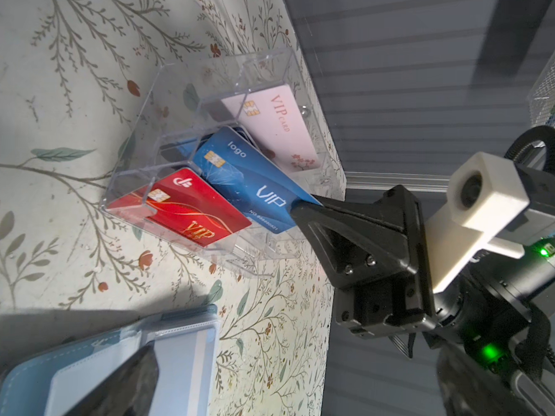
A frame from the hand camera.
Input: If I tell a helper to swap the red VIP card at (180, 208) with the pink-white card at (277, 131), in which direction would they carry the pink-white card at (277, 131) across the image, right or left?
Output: Left
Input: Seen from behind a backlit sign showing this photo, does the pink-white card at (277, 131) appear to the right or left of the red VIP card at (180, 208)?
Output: Left
